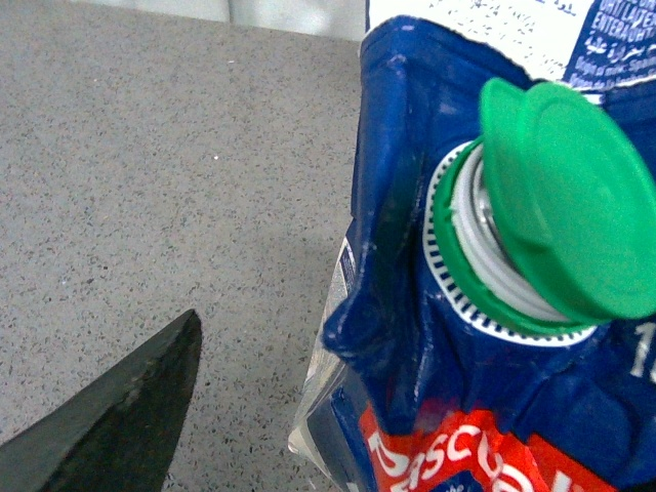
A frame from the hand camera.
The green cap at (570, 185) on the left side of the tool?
no
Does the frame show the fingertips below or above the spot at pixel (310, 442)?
above
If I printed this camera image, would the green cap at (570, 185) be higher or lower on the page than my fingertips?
higher
